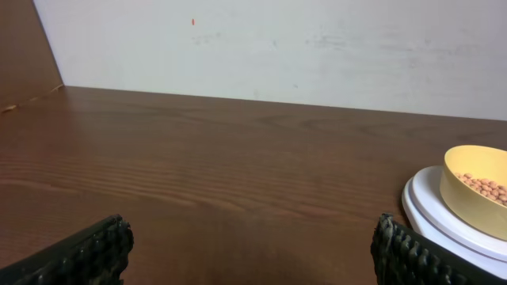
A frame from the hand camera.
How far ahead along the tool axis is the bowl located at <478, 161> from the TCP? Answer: Roughly 20.1 centimetres.
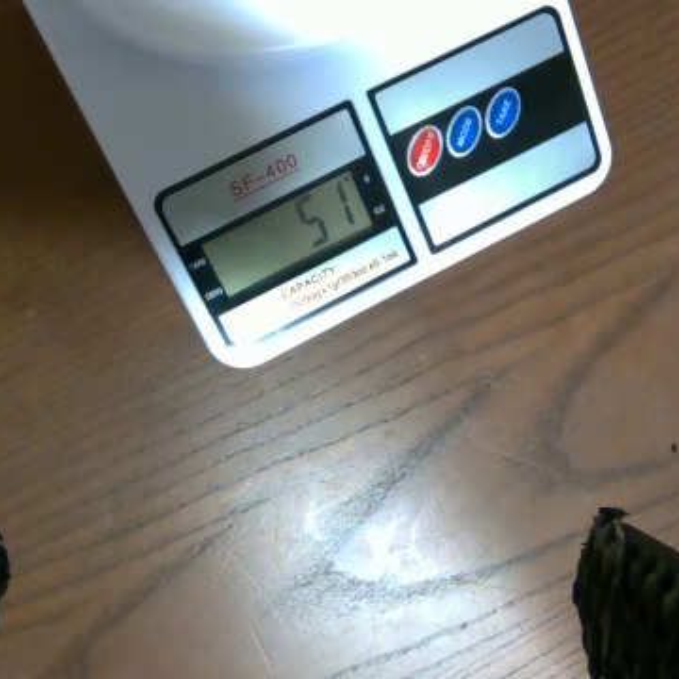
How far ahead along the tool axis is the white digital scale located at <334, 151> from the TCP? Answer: Roughly 12.3 centimetres.
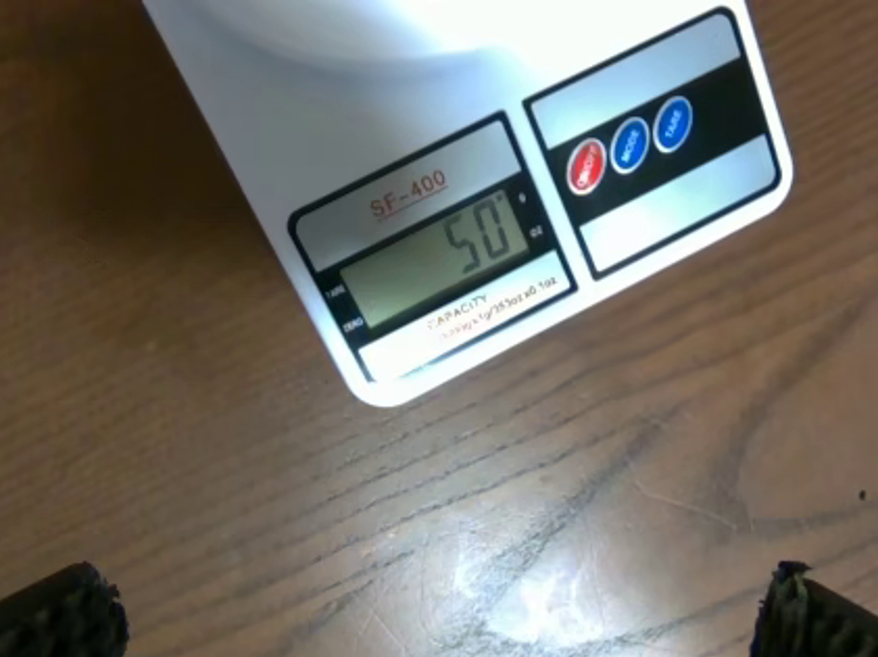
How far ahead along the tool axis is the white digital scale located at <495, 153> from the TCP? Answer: Roughly 12.5 centimetres.
